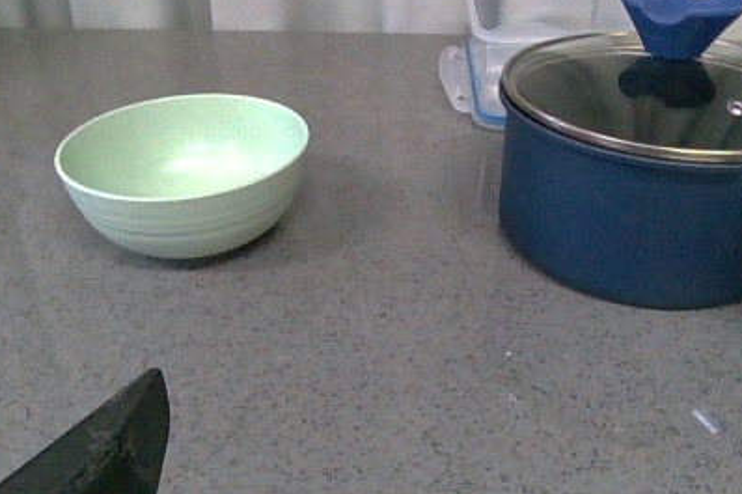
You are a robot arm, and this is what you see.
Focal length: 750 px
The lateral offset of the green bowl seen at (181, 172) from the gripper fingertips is 0.144 meters left.
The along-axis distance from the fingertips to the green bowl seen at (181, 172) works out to 0.339 meters.
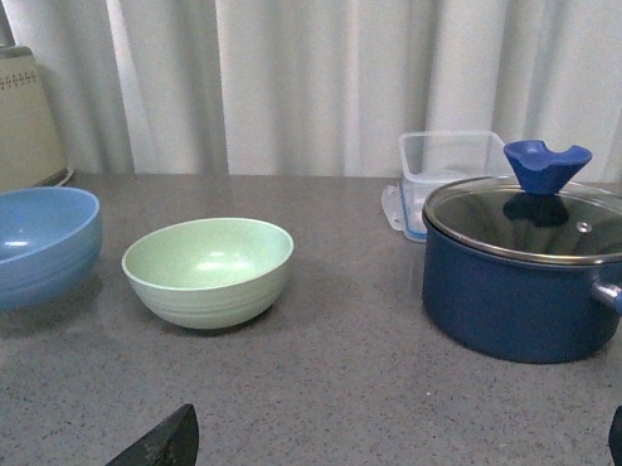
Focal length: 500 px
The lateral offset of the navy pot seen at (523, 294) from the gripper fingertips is 0.104 meters right.
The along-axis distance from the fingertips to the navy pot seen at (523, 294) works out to 0.216 meters.
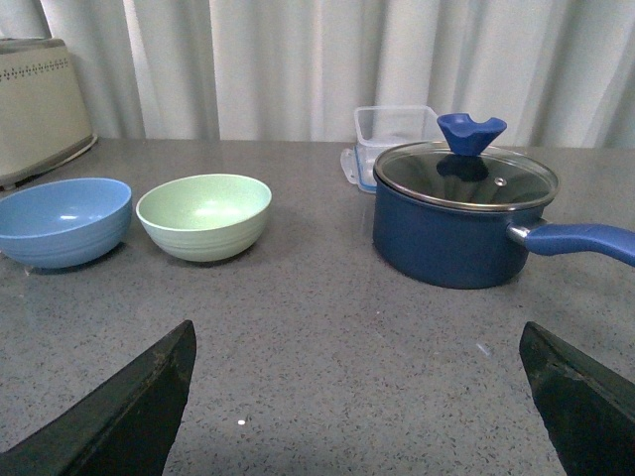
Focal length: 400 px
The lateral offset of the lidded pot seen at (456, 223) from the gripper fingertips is 0.106 meters right.
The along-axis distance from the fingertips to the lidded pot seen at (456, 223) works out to 0.215 meters.
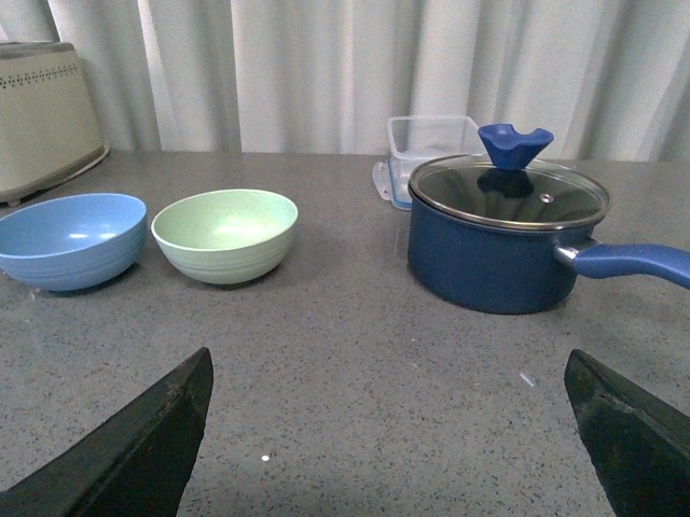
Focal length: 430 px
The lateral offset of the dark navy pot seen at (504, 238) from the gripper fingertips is 0.111 meters right.
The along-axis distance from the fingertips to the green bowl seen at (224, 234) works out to 0.341 meters.
